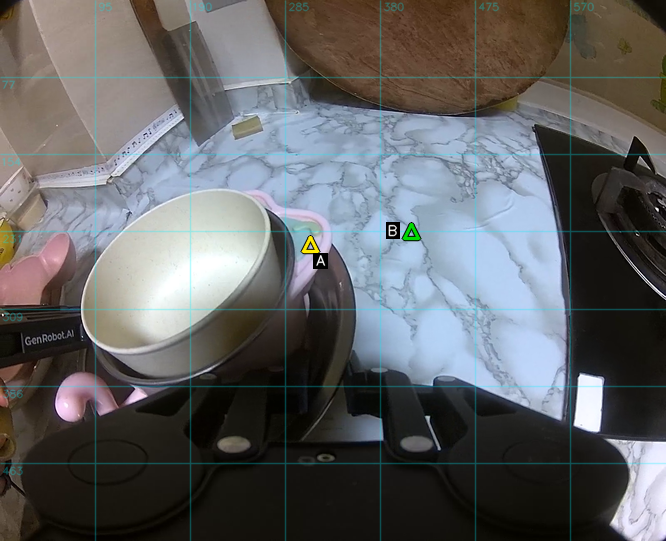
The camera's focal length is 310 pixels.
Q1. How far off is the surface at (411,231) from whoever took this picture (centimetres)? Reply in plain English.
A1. The depth is 25.5 cm.

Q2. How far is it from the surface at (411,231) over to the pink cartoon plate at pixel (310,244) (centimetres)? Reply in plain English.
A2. That's roughly 14.7 cm.

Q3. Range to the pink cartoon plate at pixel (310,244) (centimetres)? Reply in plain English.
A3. The camera is 13.4 cm from the pink cartoon plate at pixel (310,244).

